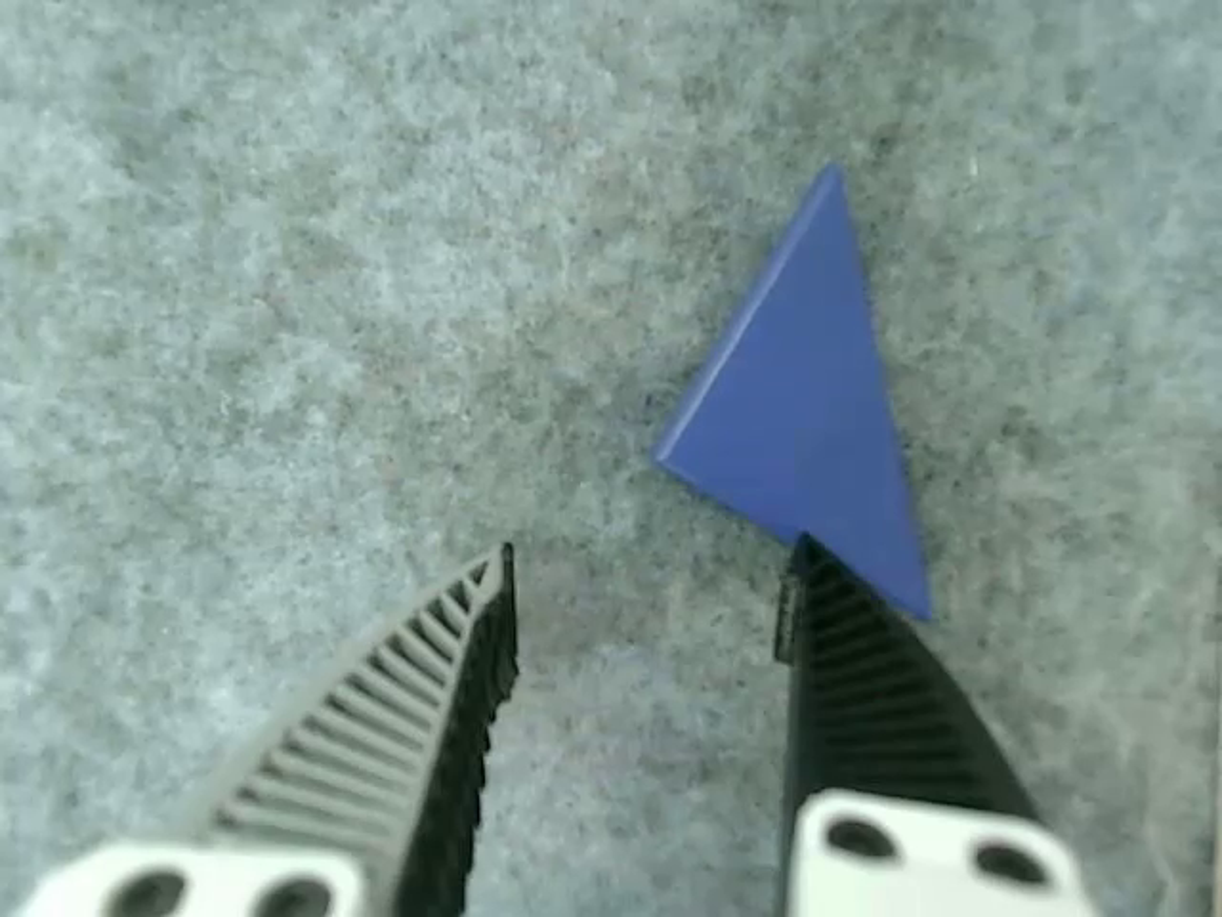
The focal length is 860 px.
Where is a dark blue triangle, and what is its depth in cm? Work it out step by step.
Pixel: (783, 428)
Edge pixels: (663, 437), (884, 391)
Size in pixels = sqrt((884 - 663)^2 + (437 - 391)^2) = 226 px
Actual size ≈ 3.2 cm
Depth = focal length * actual size / size in pixels = 860 * 3.2 / 226 = 12.2 cm
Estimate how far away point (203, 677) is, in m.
0.128
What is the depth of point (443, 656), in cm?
10.0
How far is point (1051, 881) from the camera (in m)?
0.069
